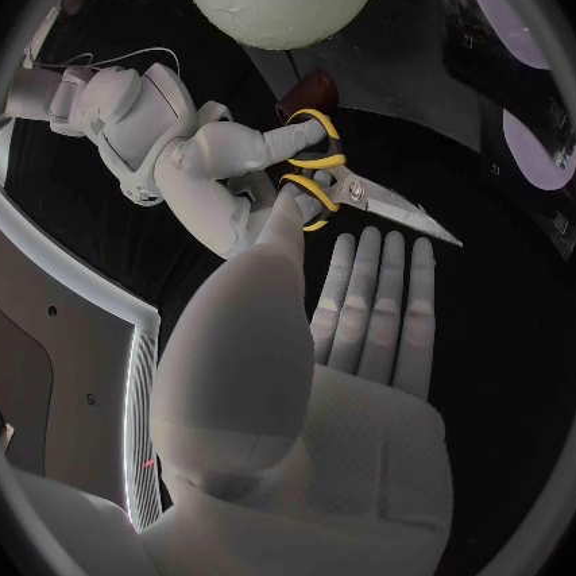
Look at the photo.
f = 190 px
> Let me know the depth of point (x=181, y=238). [millimeters] A rough figure will do.
about 1186 mm
> How far away does point (x=158, y=339) sit from the point where this was shot, in millimeters? A rough figure will do.
about 1309 mm
> Which object, point (x=149, y=292) or point (x=139, y=378), has more distance to the camera?
point (x=149, y=292)
> Quick one: depth of point (x=163, y=321), in millimeters? A rough figure will do.
about 1324 mm
